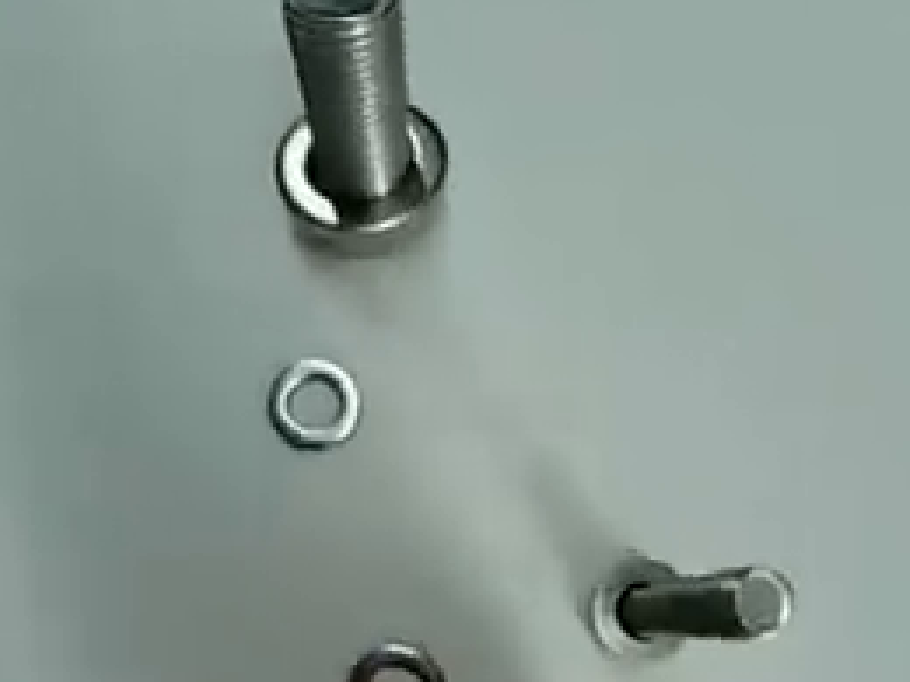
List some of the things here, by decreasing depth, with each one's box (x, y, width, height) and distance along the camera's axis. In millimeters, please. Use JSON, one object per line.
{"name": "silver metal nut", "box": [270, 357, 90, 94], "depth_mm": 150}
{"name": "silver metal bolt", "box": [616, 567, 178, 73], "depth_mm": 84}

